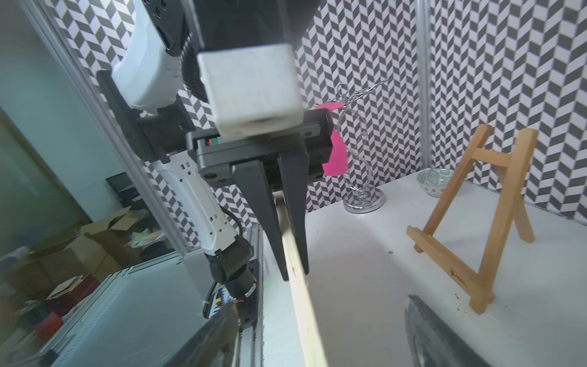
The left/right gap between the gripper fingers and the wooden easel at <510, 164> measures 29.6 cm to the right.
The remaining forward travel before the fingers are even with the wooden easel at <510, 164> is 21.8 cm.
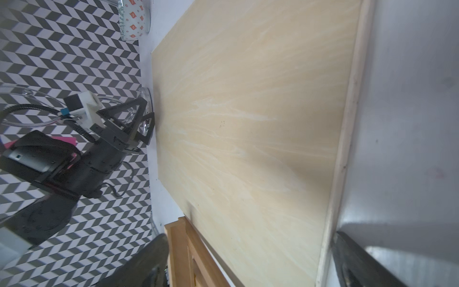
The left/right gap between the gripper fingers and the pale wooden board at <252, 63> measures 1.3 cm to the right.
The remaining forward travel before the fingers are even with the pale wooden board at <252, 63> is 8.0 cm.
